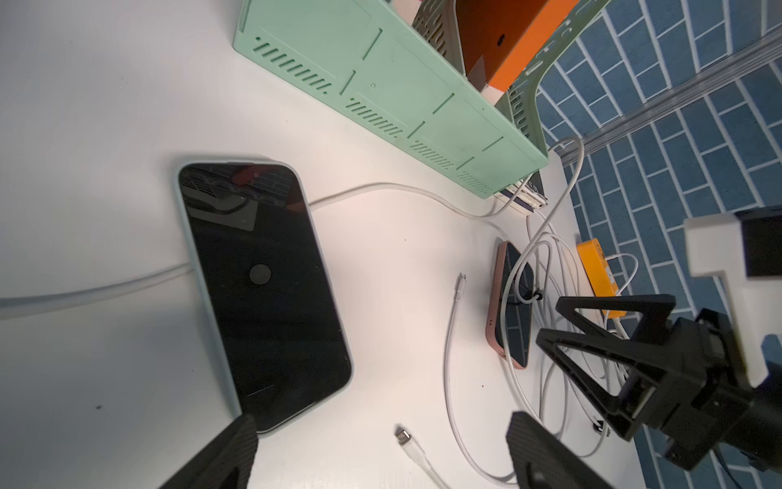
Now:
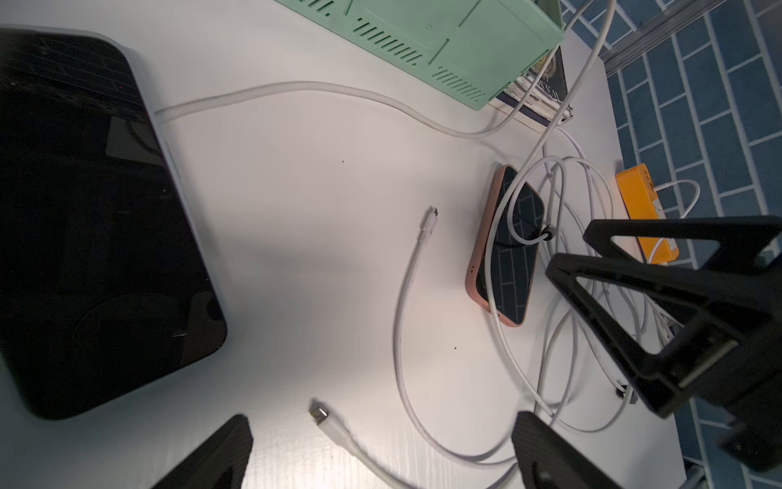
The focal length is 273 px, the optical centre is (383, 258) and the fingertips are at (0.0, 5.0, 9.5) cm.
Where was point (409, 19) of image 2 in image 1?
[450, 144]
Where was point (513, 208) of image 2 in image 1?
[518, 279]
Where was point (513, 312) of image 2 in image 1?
[521, 356]
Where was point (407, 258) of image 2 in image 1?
[449, 313]
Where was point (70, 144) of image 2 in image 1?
[270, 234]
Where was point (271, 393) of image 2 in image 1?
[373, 421]
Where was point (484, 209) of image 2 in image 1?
[493, 274]
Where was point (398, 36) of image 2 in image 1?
[440, 152]
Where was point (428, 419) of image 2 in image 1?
[470, 444]
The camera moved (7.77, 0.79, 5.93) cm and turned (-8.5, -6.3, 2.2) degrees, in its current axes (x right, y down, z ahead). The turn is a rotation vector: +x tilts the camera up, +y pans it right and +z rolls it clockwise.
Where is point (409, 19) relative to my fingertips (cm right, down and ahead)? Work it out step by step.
Match in image 1: (450, 144)
Lens distortion: small
With the camera's turn undone = (450, 144) rotated by (8.5, 6.3, -2.2) degrees = (484, 84)
Disparity in x = 484 - 409 = 75 px
Pixels from centre = 484 - 383 = 101 px
Depth = (focal length × move right - pixels from centre × move ahead) / disparity = (273 × 7.77 - 101 × 5.93) / 75 = (2121.21 - 598.93) / 75 = 1522.28 / 75 = 20.3 cm
Right of the camera ≈ 2.0 cm
Down from the camera ≈ -16.7 cm
From the fingertips = (right, down, depth) - fingertips = (2.0, -16.7, 20.3) - (0.0, 5.0, 9.5) = (2.0, -21.7, 10.8) cm
Would closing now pinch that exact spot? no
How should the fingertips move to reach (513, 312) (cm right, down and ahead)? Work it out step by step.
Match in image 1: (521, 356)
Lens distortion: small
With the camera's turn undone = (521, 356) rotated by (8.5, 6.3, -2.2) degrees = (557, 311)
Disparity in x = 557 - 513 = 44 px
Pixels from centre = 557 - 383 = 174 px
Depth = (focal length × move right - pixels from centre × move ahead) / disparity = (273 × 7.77 - 174 × 5.93) / 44 = (2121.21 - 1031.82) / 44 = 1089.39 / 44 = 24.8 cm
Right of the camera ≈ 11.9 cm
Down from the camera ≈ 4.5 cm
From the fingertips = (right, down, depth) - fingertips = (11.9, 4.5, 24.8) - (0.0, 5.0, 9.5) = (11.9, -0.5, 15.3) cm
Would closing now pinch that exact spot? no
